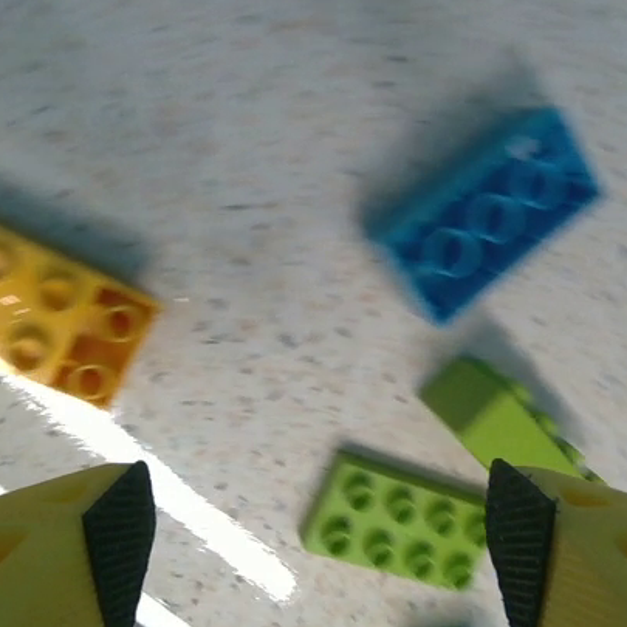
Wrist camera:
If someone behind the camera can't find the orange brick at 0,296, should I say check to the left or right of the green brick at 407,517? left
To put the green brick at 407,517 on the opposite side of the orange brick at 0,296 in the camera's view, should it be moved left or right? left
